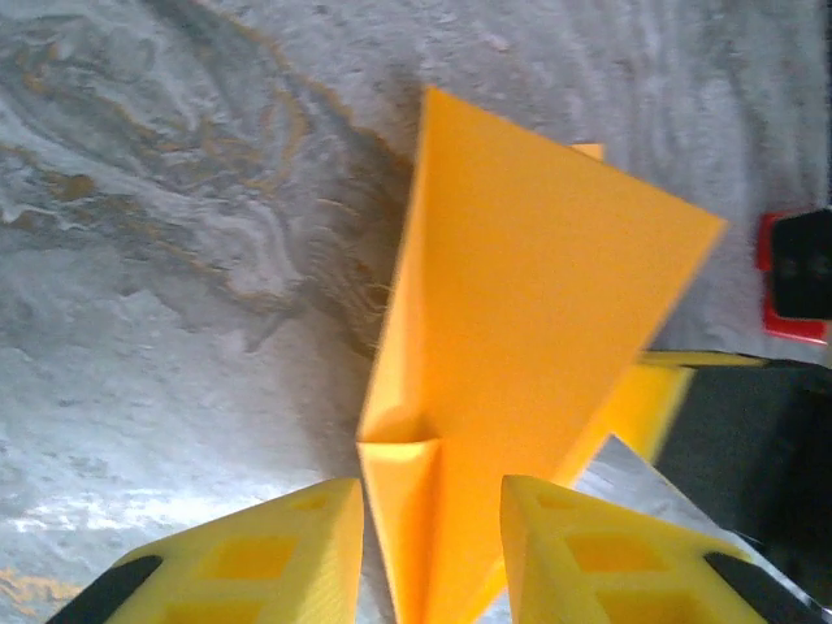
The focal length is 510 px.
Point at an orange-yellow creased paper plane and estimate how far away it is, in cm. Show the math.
Location: (544, 260)
Edges: (382, 553), (578, 152)
Apparent size = sqrt((578 - 382)^2 + (553 - 152)^2) = 446 px
Actual size: about 12.7 cm
Distance from the camera = focal length * actual size / apparent size = 510 * 12.7 / 446 = 14.5 cm
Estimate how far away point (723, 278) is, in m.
0.272
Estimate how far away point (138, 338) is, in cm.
11.4
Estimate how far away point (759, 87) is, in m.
0.255
